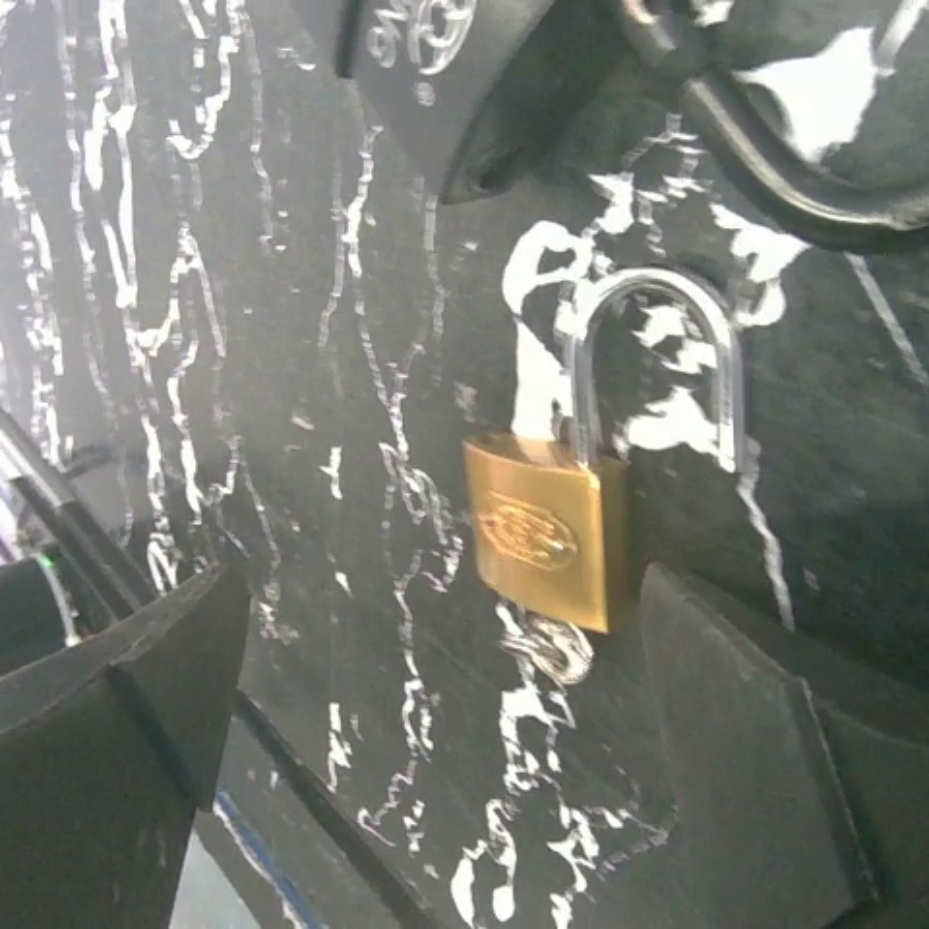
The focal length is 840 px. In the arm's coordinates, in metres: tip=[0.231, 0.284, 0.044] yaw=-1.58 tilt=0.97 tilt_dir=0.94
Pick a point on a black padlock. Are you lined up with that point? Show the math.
Black padlock: pixel (477, 72)
Going straight down, the gripper lands at: (522, 549)
Error right in the picture ≈ 0.004 m
Error up in the picture ≈ 0.081 m
Picture right, in the arm's axes = (cos(yaw), sin(yaw)) = (cos(-1.58), sin(-1.58)) = (-0.009, -1.000)
Picture up, in the arm's axes = (-sin(yaw), cos(yaw)) = (1.000, -0.009)
Move = error right × picture right + error up × picture up = 0.004 × (-0.009, -1.000) + 0.081 × (1.000, -0.009) = (0.081, -0.005) m
New position = tip + move = (0.231, 0.284) + (0.081, -0.005) = (0.312, 0.279) m
Length of the move = √(0.081² + (-0.005)²) = 0.081 m
Lined up (within 0.02 m)? 0.081 ≥ 0.02, so no
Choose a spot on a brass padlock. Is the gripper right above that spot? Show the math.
Brass padlock: pixel (544, 488)
Going straight down, the gripper lands at: (522, 549)
Error right in the picture ≈ 0.005 m
Error up in the picture ≈ 0.014 m
Picture right, in the arm's axes = (cos(yaw), sin(yaw)) = (cos(-1.58), sin(-1.58)) = (-0.009, -1.000)
Picture up, in the arm's axes = (-sin(yaw), cos(yaw)) = (1.000, -0.009)
Move = error right × picture right + error up × picture up = 0.005 × (-0.009, -1.000) + 0.014 × (1.000, -0.009) = (0.014, -0.005) m
New position = tip + move = (0.231, 0.284) + (0.014, -0.005) = (0.245, 0.279) m
Length of the move = √(0.014² + (-0.005)²) = 0.015 m
Lined up (within 0.02 m)? 0.015 < 0.02, so yes
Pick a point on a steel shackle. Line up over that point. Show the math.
Steel shackle: pixel (624, 281)
Going straight down, the gripper lands at: (522, 549)
Error right in the picture ≈ 0.012 m
Error up in the picture ≈ 0.050 m
Picture right, in the arm's axes = (cos(yaw), sin(yaw)) = (cos(-1.58), sin(-1.58)) = (-0.009, -1.000)
Picture up, in the arm's axes = (-sin(yaw), cos(yaw)) = (1.000, -0.009)
Move = error right × picture right + error up × picture up = 0.012 × (-0.009, -1.000) + 0.050 × (1.000, -0.009) = (0.050, -0.012) m
New position = tip + move = (0.231, 0.284) + (0.050, -0.012) = (0.281, 0.272) m
Length of the move = √(0.050² + (-0.012)²) = 0.051 m
Already lined up (within 0.02 m)? 0.051 ≥ 0.02, so no
